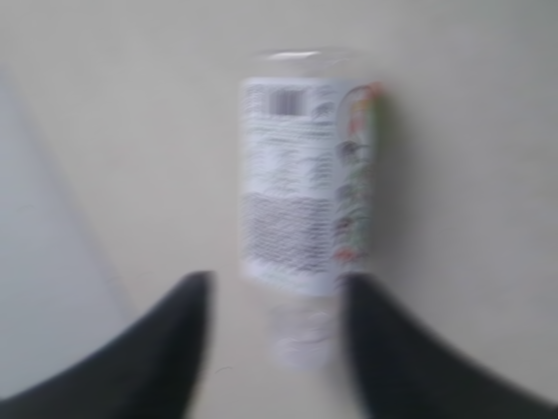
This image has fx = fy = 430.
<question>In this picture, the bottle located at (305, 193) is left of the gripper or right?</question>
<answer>Right</answer>
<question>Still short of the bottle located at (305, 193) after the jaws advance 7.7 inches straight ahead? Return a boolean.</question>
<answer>False</answer>
